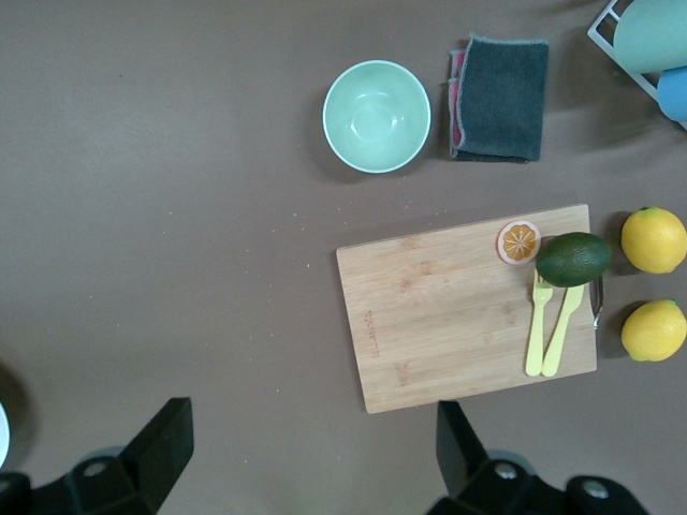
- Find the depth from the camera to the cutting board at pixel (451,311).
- Around 0.554 m.
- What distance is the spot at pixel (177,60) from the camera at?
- Around 0.491 m.
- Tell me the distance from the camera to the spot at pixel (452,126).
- Around 0.494 m.
